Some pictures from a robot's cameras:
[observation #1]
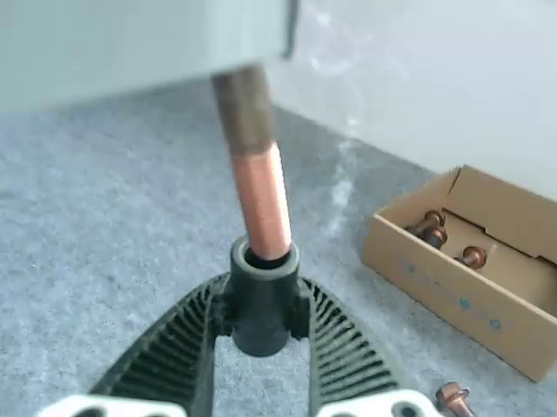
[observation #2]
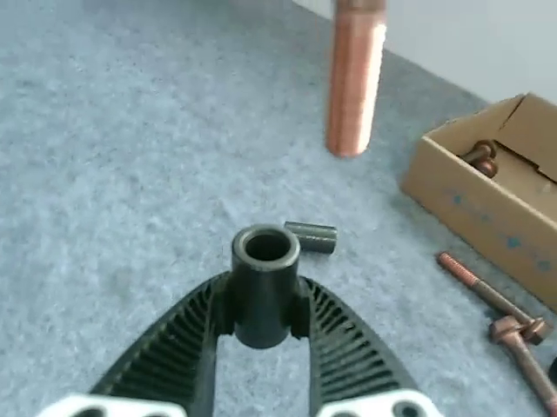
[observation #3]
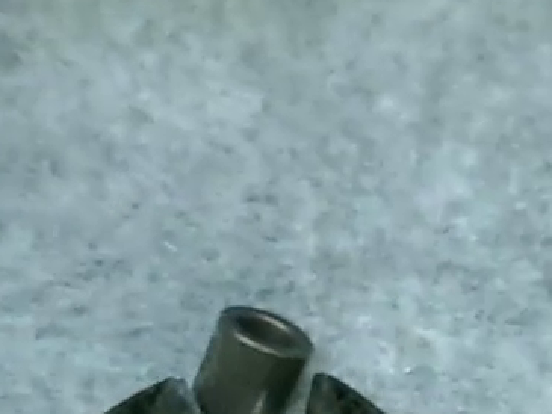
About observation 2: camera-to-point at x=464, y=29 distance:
443 millimeters
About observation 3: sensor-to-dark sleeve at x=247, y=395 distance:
112 millimeters
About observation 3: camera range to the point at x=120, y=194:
130 millimeters
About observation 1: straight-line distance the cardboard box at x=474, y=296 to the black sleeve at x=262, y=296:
222 millimeters
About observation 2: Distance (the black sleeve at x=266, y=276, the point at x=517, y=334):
192 millimeters
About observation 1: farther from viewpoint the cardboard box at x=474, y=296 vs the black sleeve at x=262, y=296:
the cardboard box
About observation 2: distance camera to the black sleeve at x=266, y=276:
97 millimeters
